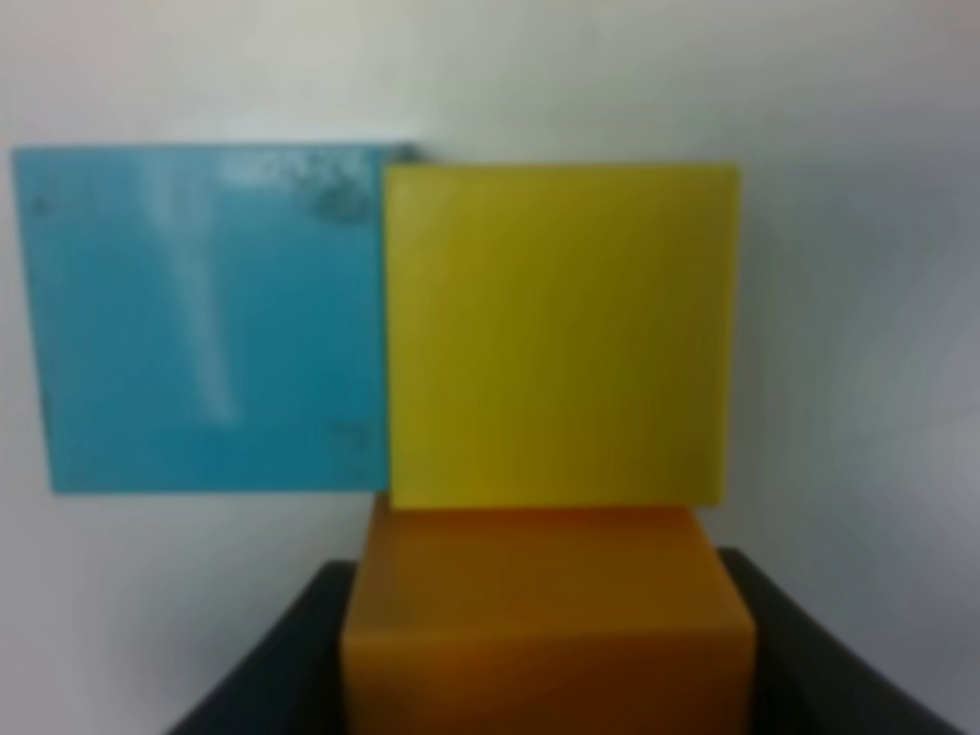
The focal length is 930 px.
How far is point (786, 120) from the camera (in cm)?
15.9
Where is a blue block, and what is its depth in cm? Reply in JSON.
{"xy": [205, 284], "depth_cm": 12.3}
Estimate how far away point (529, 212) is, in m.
0.116
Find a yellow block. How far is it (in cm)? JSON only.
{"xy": [559, 294], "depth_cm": 11.9}
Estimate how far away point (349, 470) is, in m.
0.128
